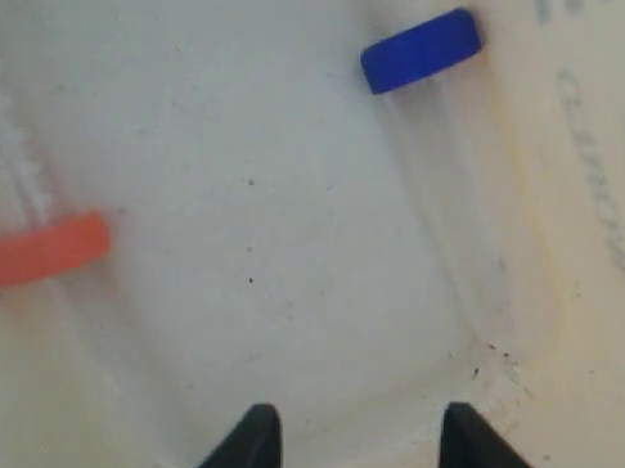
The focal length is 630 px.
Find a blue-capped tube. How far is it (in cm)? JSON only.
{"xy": [422, 49], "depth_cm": 17.7}
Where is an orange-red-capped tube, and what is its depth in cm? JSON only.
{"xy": [40, 248], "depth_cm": 18.5}
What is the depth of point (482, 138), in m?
0.207
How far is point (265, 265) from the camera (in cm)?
20.8
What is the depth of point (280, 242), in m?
0.207
